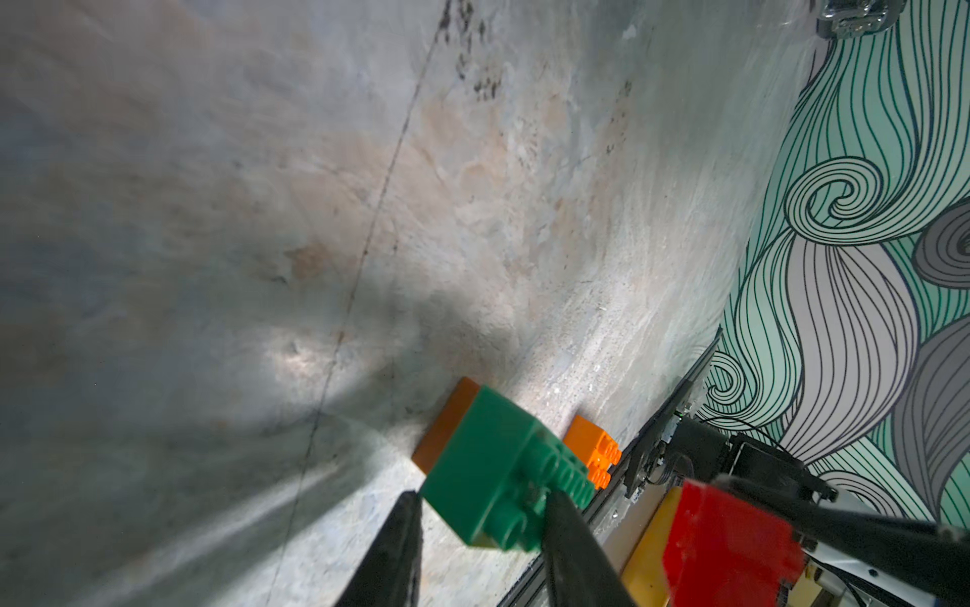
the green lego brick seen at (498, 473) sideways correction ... Right 0.2 in
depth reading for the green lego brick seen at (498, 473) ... 3.5 in
